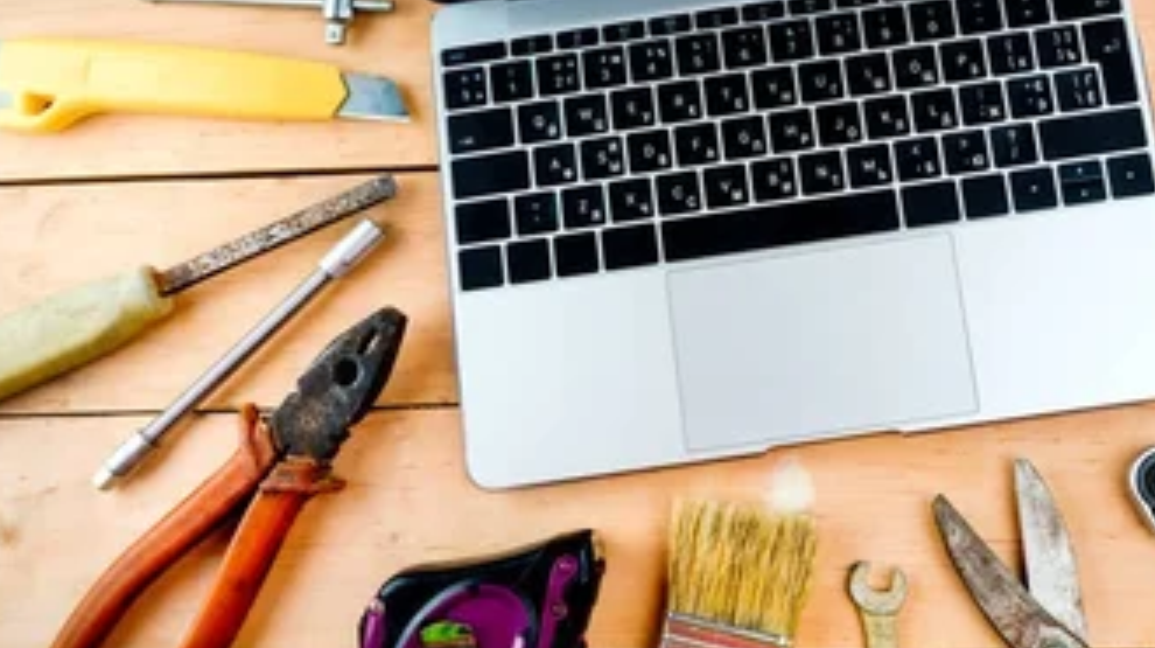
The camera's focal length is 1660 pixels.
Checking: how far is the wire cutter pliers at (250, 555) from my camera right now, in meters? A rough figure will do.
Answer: 0.61 m
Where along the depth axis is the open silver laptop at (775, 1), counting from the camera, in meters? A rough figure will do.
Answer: 0.64 m
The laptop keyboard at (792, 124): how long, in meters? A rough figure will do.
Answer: 0.26 m
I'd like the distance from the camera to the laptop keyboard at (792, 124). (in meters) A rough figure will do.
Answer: 0.63 m
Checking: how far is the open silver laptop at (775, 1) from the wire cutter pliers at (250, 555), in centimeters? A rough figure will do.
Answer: 28 cm
